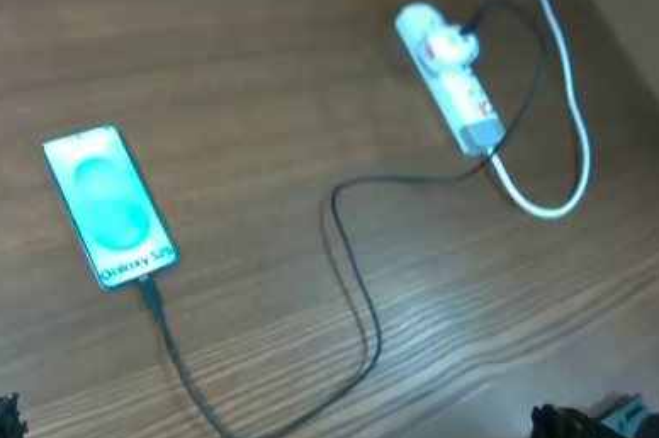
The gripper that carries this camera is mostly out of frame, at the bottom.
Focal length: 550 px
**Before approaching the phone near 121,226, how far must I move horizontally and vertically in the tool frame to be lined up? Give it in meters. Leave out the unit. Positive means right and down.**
(-0.146, 0.130)

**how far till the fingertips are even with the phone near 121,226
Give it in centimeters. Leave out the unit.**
36.0

